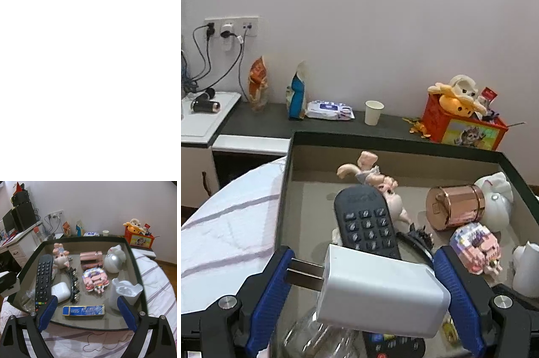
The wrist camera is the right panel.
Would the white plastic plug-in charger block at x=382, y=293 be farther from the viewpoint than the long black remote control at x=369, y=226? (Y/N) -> N.
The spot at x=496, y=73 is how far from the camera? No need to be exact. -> Maybe 106 cm.
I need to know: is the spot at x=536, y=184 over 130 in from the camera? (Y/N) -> N.
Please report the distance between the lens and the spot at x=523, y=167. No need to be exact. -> I'd say 148 cm.
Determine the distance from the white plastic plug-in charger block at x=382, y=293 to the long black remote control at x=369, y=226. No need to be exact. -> About 11 cm.
